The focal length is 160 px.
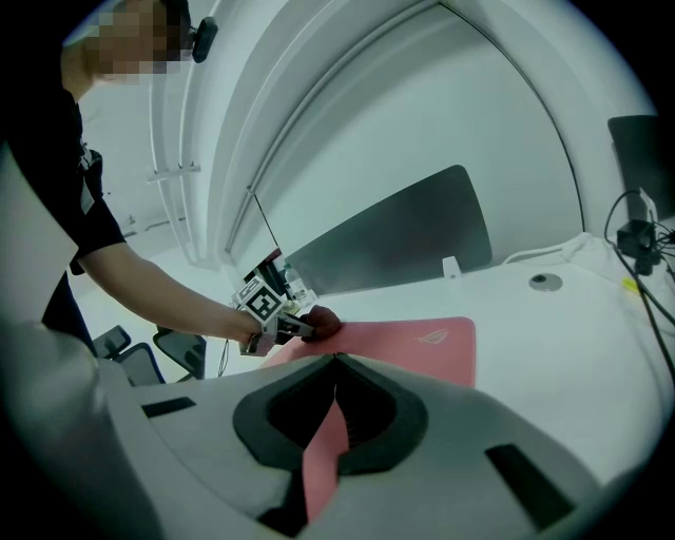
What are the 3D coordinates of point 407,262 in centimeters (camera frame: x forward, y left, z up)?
(41.8, -19.6, 3.3)

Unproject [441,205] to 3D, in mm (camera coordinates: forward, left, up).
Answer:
(305, -235, 155)

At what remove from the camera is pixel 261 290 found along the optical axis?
0.29m

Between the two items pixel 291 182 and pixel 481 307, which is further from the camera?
pixel 291 182

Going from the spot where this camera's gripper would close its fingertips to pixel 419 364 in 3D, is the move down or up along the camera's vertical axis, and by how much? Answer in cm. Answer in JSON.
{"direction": "down", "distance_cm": 7.4}

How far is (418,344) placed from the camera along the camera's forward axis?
9.01 inches

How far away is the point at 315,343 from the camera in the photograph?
0.38 m

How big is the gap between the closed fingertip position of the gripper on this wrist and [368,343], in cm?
21.4

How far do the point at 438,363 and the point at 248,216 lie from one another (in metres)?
1.80

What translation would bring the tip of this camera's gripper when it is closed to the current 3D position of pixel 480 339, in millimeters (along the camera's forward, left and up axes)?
(64, -210, -39)

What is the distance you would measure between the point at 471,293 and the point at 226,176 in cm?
170.6

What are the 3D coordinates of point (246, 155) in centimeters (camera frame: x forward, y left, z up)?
(87.4, 62.8, 82.5)

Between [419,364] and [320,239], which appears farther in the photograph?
[320,239]

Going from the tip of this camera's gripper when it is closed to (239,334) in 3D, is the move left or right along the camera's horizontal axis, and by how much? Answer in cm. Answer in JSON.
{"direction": "left", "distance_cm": 18.4}

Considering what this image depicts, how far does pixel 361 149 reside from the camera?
582mm

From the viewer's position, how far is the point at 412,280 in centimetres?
43.2

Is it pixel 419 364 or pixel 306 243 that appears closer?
pixel 419 364

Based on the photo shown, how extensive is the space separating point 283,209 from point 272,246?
1.443ft

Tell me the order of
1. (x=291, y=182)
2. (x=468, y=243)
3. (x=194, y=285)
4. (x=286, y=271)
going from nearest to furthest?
(x=468, y=243), (x=286, y=271), (x=291, y=182), (x=194, y=285)

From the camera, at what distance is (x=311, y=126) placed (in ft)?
2.15

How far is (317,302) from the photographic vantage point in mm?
696

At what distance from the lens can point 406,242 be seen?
15.55 inches

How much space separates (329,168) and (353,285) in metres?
0.60

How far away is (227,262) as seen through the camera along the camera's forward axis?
2.44 metres

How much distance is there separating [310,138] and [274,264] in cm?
165.3

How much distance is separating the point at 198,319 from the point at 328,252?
442mm

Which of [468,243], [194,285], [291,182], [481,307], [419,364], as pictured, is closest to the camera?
[419,364]
